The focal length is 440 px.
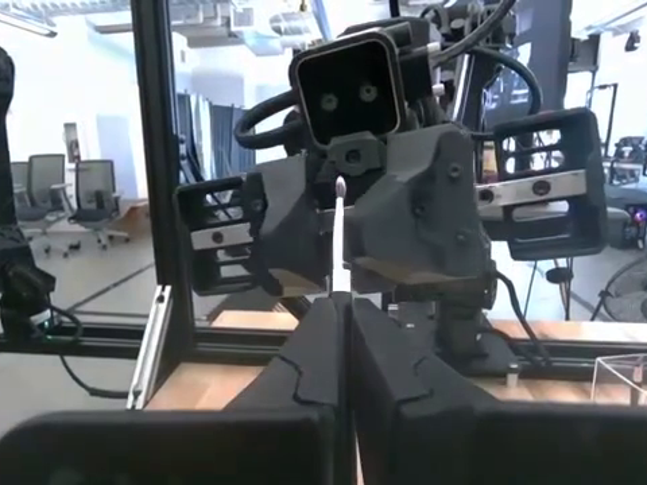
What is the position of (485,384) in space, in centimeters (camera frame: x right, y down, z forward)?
(18.8, 16.5, 51.7)

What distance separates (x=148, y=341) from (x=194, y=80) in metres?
4.624

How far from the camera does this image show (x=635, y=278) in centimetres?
244.7

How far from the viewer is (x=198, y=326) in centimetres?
62.8

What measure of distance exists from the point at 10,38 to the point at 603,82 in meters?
6.074

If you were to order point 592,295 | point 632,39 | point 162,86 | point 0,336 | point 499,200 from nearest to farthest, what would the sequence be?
point 499,200
point 162,86
point 0,336
point 592,295
point 632,39

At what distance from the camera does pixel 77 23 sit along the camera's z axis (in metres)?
4.351

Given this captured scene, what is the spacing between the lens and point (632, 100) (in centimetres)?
461.2

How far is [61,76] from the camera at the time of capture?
4.297m

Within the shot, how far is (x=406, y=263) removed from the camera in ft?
0.523

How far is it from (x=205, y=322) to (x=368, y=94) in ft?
1.729

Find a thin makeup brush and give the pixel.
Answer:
(337,236)

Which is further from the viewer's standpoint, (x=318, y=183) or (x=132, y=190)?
(x=132, y=190)

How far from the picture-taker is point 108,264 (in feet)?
12.810

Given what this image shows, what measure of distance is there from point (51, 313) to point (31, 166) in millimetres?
4205

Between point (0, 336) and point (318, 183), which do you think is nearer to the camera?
point (318, 183)

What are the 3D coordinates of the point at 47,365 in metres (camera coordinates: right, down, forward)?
(-1.446, 0.647, 2.184)

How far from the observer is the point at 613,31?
4672 millimetres
